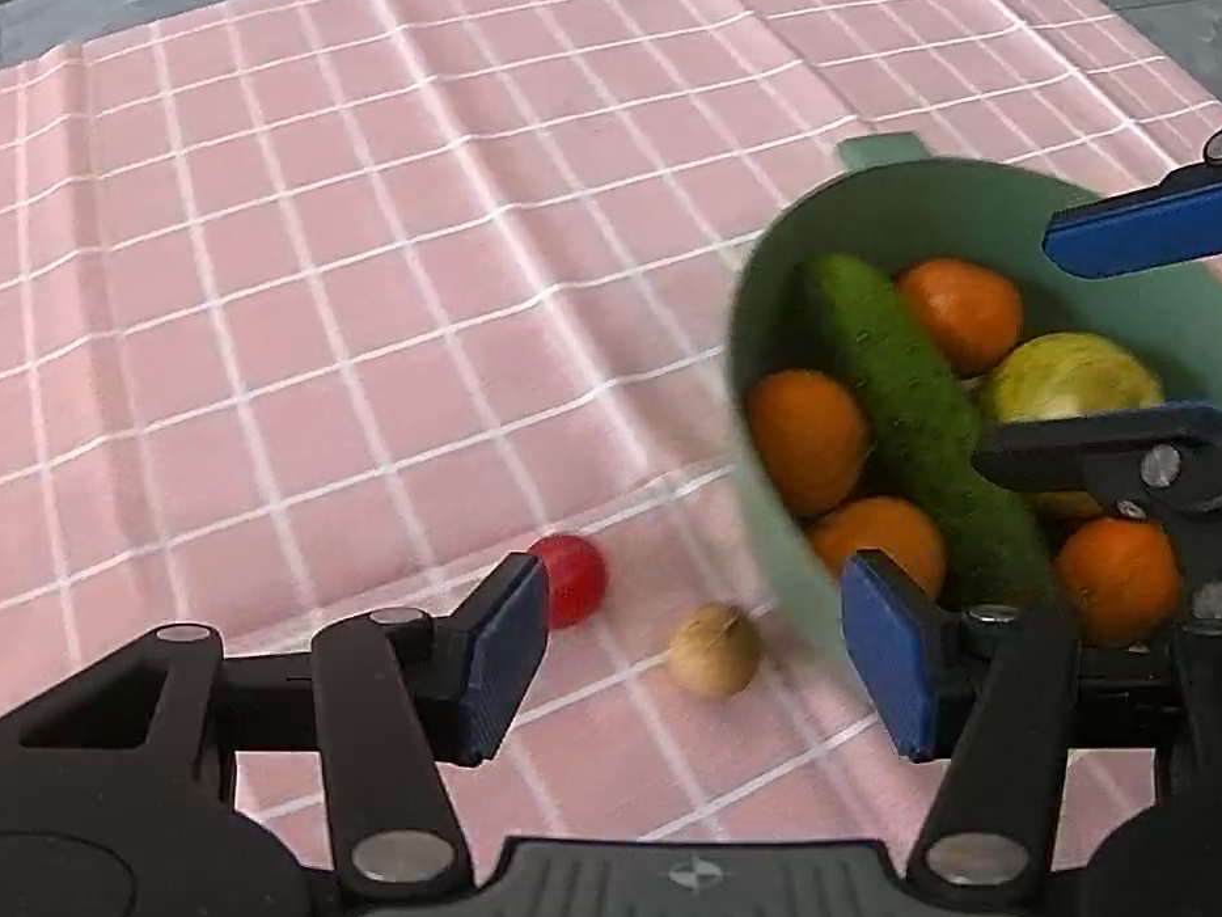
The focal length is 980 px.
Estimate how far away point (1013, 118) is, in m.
0.48
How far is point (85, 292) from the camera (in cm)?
32.0
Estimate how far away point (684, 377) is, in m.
0.34
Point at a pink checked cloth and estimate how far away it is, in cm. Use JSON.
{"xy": [270, 313], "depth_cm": 33.2}
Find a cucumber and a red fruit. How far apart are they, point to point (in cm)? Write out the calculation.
Cucumber: at (925, 426), depth ≈ 28.1 cm
Red fruit: at (575, 574), depth ≈ 26.7 cm
Difference across the image ≈ 10.9 cm
Depth difference = 28.1 − 26.7 = 1.4 cm
Distance = √(difference across the image² + depth difference²) = √(10.9² + 1.4²) = 11.0 cm
